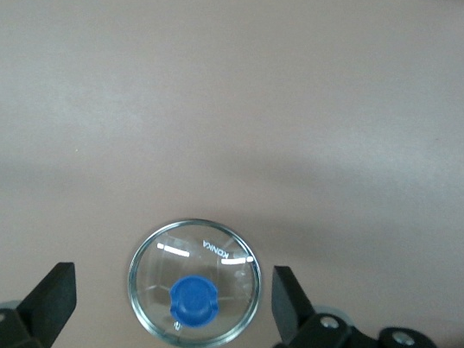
Operator: Horizontal and vertical move so the jaws point at the lid at pixel (227,293)? Use m.
Robot: 0.052 right, 0.139 down
Operator: What's the approach-axis offset to the lid at pixel (227,293) from the fingertips? Use m. Digits only.
Robot: 0.263
